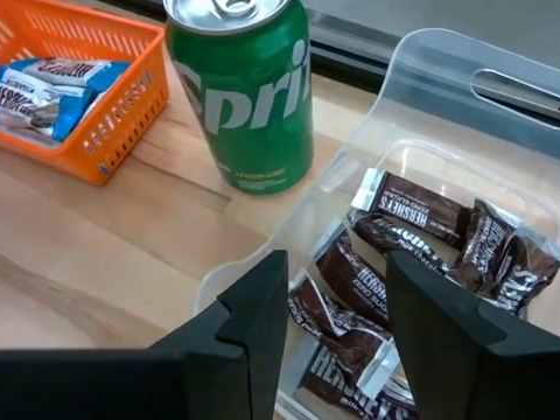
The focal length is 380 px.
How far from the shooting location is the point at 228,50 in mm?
154

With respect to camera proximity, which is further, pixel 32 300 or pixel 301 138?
pixel 32 300

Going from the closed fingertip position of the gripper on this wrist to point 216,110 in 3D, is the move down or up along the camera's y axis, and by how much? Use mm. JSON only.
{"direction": "up", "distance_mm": 64}

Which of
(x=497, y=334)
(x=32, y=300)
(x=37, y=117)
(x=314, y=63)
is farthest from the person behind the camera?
(x=314, y=63)

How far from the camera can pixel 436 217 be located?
0.22m

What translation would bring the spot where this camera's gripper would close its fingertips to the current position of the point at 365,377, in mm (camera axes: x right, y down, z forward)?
(21, 61, 68)

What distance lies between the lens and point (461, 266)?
0.19 metres

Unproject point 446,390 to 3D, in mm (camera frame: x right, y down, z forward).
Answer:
(32, 34, 70)

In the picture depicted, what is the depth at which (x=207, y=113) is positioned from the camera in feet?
0.61

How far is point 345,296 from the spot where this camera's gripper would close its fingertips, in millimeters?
93

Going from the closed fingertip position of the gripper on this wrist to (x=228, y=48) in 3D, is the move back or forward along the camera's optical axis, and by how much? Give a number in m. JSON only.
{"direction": "forward", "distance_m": 0.045}

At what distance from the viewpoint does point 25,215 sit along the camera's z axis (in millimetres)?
267

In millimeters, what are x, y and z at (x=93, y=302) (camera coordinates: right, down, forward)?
(-108, 54, 231)

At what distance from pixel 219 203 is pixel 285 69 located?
11.3 centimetres

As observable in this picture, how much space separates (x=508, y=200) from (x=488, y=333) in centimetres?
20.4

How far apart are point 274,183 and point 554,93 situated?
0.519 ft

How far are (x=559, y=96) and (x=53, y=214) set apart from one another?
31.1 cm

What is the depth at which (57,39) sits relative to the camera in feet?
1.02

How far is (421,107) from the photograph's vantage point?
0.873 ft

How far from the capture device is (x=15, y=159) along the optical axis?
292mm

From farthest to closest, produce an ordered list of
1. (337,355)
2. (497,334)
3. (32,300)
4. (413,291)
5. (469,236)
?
(32,300) → (469,236) → (337,355) → (413,291) → (497,334)

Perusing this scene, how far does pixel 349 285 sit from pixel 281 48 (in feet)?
0.39

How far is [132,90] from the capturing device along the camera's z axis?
0.25m

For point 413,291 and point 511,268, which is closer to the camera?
point 413,291

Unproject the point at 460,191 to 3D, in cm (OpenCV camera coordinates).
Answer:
(11.6, -1.2, 23.7)

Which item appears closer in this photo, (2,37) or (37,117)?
(37,117)

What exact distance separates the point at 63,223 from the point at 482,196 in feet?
0.90
